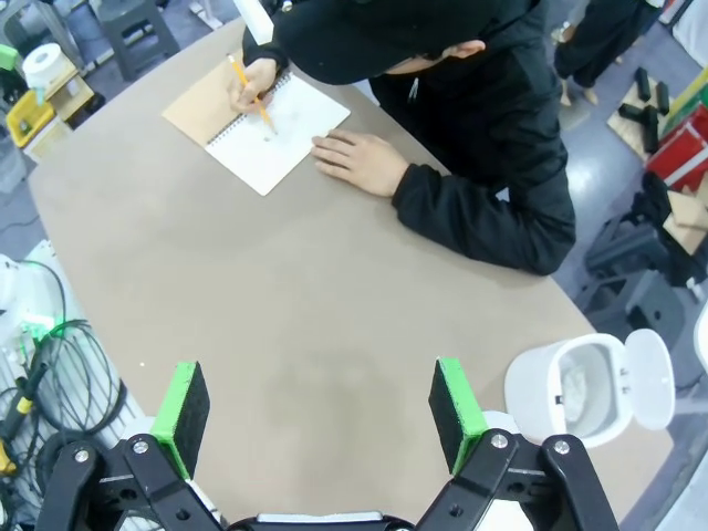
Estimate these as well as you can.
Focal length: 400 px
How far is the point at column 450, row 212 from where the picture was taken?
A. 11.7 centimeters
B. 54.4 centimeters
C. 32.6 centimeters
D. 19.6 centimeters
B. 54.4 centimeters
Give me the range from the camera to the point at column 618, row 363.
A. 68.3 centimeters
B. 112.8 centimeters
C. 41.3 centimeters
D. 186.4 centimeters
C. 41.3 centimeters
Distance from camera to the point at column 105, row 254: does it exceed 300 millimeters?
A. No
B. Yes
B. Yes
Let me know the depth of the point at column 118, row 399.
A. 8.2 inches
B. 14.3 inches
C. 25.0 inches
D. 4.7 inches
C. 25.0 inches
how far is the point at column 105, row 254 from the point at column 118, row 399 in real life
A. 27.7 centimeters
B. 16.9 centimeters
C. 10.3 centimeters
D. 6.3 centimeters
A. 27.7 centimeters
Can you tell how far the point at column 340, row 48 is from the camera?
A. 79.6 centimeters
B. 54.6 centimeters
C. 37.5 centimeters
C. 37.5 centimeters
